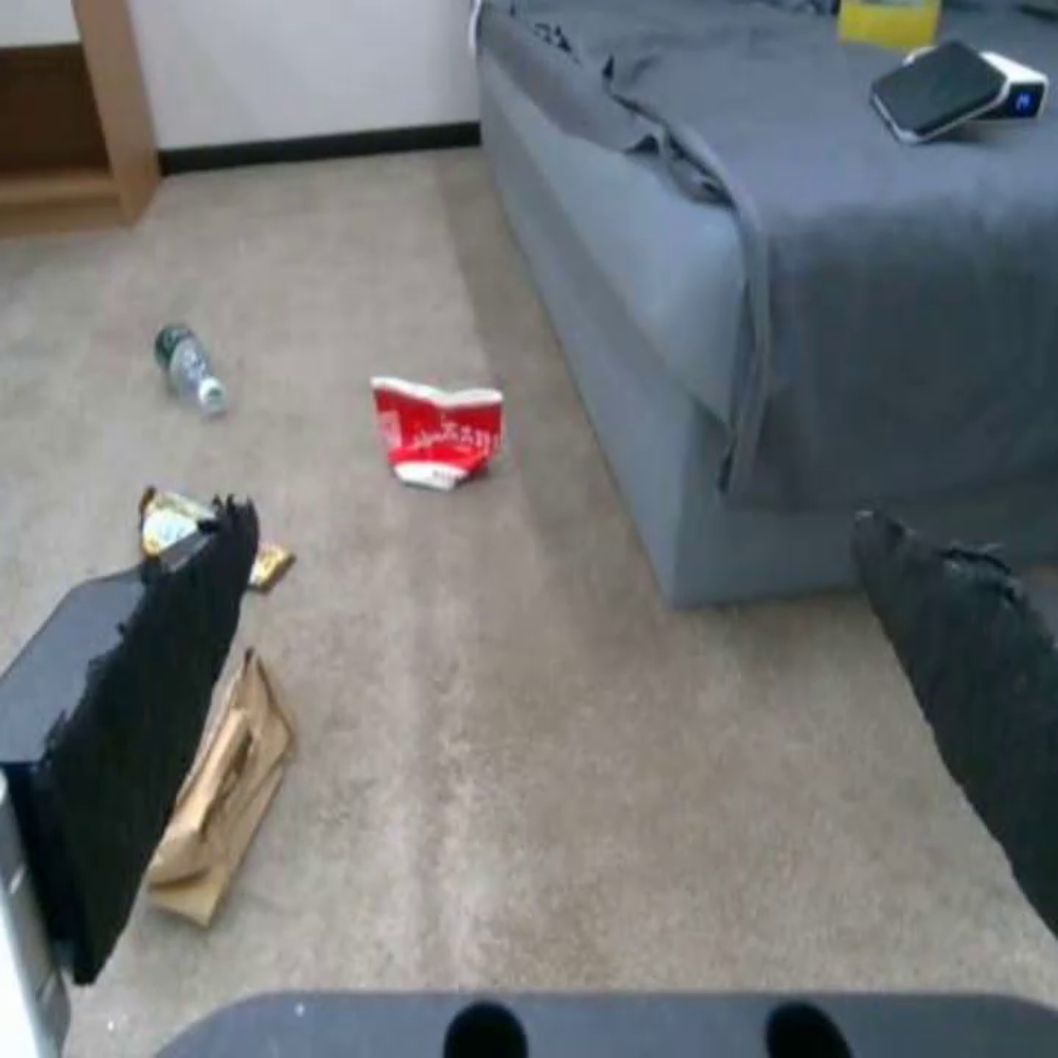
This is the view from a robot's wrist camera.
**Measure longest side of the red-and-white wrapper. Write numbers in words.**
fifteen centimetres

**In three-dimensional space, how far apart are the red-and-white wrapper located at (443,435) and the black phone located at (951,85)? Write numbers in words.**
fifty-six centimetres

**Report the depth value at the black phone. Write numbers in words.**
sixty-three centimetres

